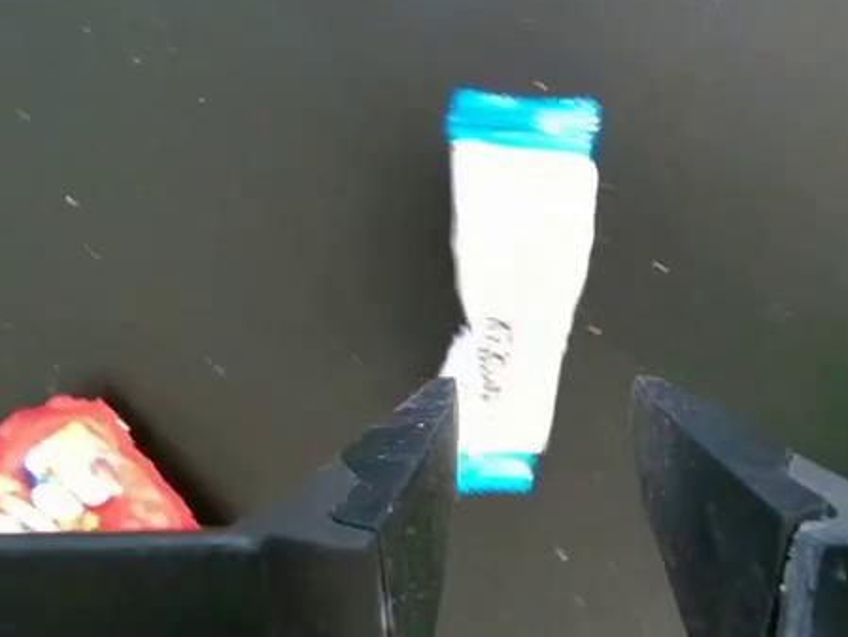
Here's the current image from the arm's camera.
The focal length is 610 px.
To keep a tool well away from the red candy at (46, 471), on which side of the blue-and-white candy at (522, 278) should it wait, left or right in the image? Right
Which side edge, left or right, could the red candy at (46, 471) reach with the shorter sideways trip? Left
